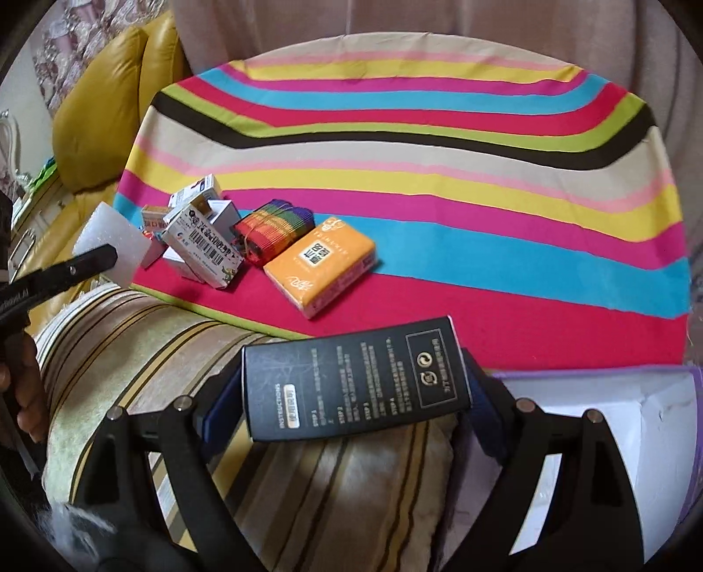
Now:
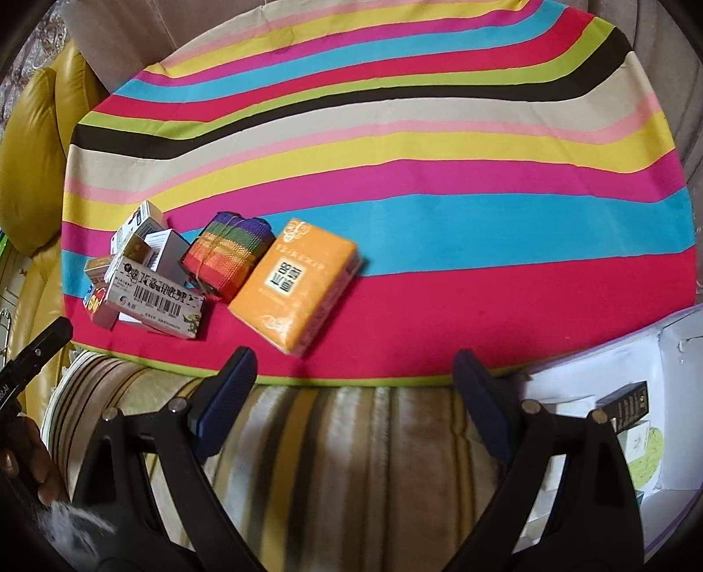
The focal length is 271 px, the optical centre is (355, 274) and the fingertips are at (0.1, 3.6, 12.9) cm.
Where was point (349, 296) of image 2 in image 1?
[360, 284]
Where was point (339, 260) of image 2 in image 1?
[360, 252]
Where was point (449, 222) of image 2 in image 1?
[456, 249]
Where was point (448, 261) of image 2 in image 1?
[447, 276]
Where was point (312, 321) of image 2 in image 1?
[327, 292]
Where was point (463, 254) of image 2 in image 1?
[461, 274]
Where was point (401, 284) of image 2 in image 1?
[404, 284]
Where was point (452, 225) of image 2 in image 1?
[458, 251]
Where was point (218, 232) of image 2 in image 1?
[271, 211]
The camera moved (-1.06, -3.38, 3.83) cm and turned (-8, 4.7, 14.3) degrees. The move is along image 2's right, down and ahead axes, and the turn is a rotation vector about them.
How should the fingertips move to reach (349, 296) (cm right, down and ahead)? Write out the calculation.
Same point in image 1: (360, 284)
Lens distortion: small
Corrected for the turn = (360, 284) rotated by (8, -4.7, -14.3) degrees = (336, 248)
Shift in y = 248 - 296 = -48 px
Pixels from centre = 248 - 274 = -26 px
Depth = (focal length * move down - pixels from centre * move ahead) / shift = (271 * (-3.38) - (-26) * 3.83) / (-48) = (-915.98 - (-99.58)) / (-48) = -816.4 / (-48) = 17.0 cm
Right of the camera = (x - centre x) * depth / focal length = (349 - 355) * 17.0 / 271 = -0.4 cm
Down from the camera = (y - centre y) * depth / focal length = (296 - 274) * 17.0 / 271 = 1.4 cm
From the fingertips = (right, down, depth) - fingertips = (-0.4, 1.4, 17.0) - (0.1, 3.6, 12.9) = (-0.5, -2.2, 4.1) cm
Between the fingers? no
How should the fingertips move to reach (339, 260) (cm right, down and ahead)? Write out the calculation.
Same point in image 1: (360, 252)
Lens distortion: small
Corrected for the turn = (360, 252) rotated by (8, -4.7, -14.3) degrees = (327, 216)
Shift in y = 216 - 260 = -44 px
Pixels from centre = 216 - 274 = -58 px
Depth = (focal length * move down - pixels from centre * move ahead) / shift = (271 * (-3.38) - (-58) * 3.83) / (-44) = (-915.98 - (-222.14)) / (-44) = -693.84 / (-44) = 15.8 cm
Right of the camera = (x - centre x) * depth / focal length = (339 - 355) * 15.8 / 271 = -0.9 cm
Down from the camera = (y - centre y) * depth / focal length = (260 - 274) * 15.8 / 271 = -0.8 cm
From the fingertips = (right, down, depth) - fingertips = (-0.9, -0.8, 15.8) - (0.1, 3.6, 12.9) = (-1.0, -4.4, 2.9) cm
Between the fingers? no
